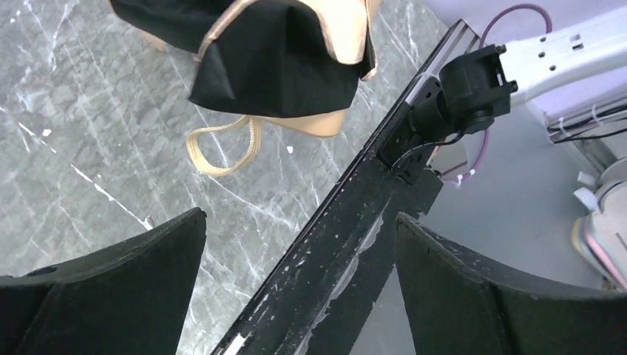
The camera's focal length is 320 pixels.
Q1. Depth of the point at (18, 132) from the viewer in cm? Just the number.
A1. 28.9

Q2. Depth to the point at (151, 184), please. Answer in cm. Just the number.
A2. 32.3

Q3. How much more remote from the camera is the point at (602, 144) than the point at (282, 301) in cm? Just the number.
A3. 35.7

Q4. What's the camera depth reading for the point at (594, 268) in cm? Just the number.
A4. 58.2

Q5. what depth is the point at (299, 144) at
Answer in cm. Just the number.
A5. 40.4

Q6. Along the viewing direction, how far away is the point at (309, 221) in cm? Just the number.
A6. 38.3

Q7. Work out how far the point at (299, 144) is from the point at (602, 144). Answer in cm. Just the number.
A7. 72.3

